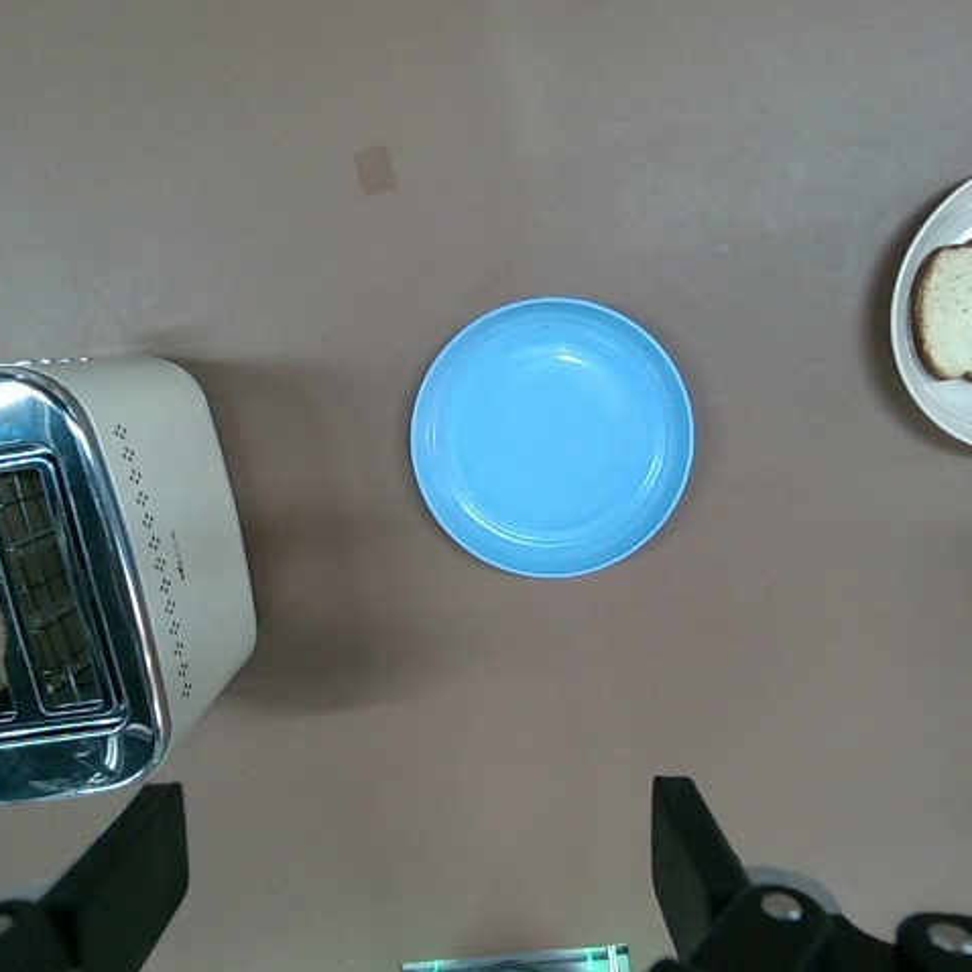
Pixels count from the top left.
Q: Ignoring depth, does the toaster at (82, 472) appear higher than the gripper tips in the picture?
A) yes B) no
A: A
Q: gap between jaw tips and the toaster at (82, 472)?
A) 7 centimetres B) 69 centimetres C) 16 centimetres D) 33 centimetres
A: D
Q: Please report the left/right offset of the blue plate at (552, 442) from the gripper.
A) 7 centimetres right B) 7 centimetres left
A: A
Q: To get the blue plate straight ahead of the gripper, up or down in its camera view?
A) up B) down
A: A
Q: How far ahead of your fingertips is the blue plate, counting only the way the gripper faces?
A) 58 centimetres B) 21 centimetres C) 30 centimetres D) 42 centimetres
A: D
